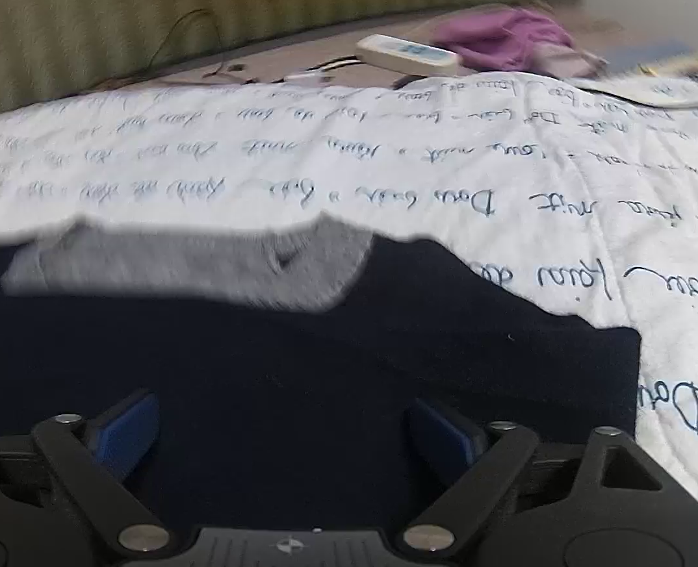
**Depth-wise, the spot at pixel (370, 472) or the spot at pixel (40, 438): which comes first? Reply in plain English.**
The spot at pixel (40, 438) is the nearer one.

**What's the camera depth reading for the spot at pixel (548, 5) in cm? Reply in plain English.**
133.3 centimeters from the camera.

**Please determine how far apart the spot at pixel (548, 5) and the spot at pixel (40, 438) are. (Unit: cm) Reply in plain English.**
About 175.2 centimeters apart.

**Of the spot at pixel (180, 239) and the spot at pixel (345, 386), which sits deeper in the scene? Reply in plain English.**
The spot at pixel (180, 239) is farther.

